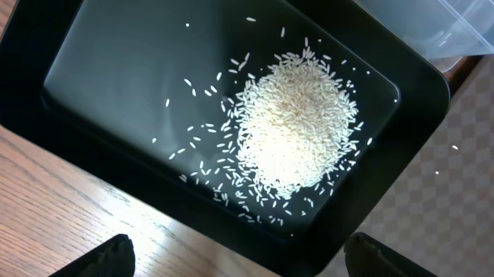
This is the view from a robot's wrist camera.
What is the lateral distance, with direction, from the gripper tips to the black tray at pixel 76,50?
Left: 0.119 meters
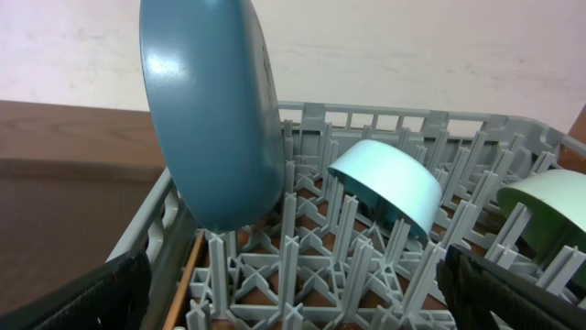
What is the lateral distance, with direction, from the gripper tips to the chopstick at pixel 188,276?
Left: 0.092 meters
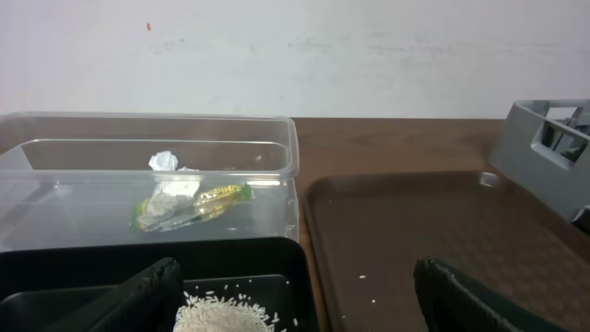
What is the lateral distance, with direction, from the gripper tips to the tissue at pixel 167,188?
Left: 0.121 meters
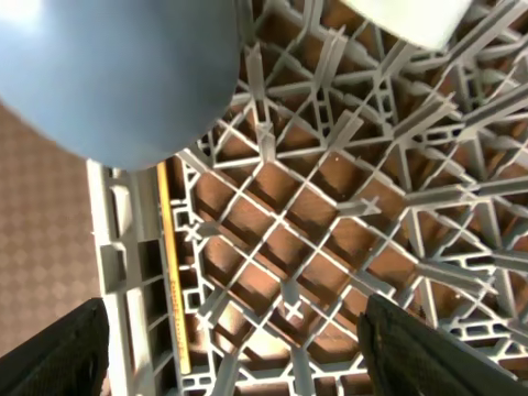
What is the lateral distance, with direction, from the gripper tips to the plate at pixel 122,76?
Left: 0.036 meters
